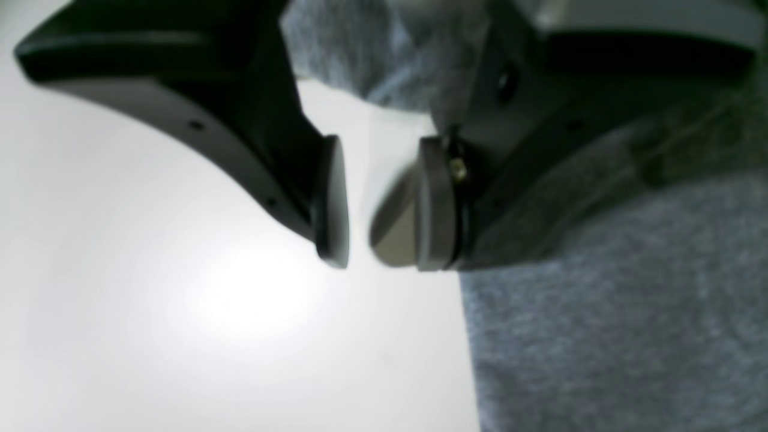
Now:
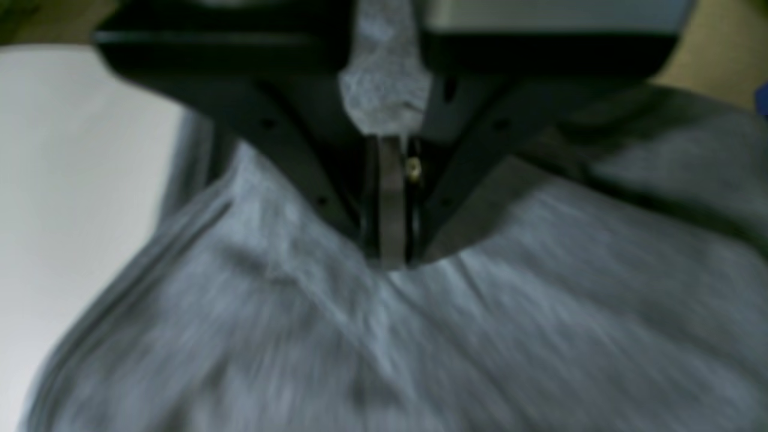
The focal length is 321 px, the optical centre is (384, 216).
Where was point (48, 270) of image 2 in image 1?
out of view
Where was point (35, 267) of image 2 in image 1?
out of view
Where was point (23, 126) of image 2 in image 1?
out of view
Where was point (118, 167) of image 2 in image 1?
out of view
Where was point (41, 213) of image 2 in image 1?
out of view
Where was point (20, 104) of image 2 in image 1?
out of view
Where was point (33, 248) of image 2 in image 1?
out of view
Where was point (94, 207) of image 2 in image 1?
out of view
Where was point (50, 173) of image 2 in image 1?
out of view
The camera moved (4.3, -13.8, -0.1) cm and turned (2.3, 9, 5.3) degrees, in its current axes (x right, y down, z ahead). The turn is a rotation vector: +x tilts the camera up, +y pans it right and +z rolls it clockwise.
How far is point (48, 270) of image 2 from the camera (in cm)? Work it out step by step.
Match in image 1: out of view, so can't triangulate
Estimated depth: about 17.0 cm
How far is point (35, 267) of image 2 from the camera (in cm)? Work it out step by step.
Match in image 1: out of view, so can't triangulate
Estimated depth: about 17.1 cm
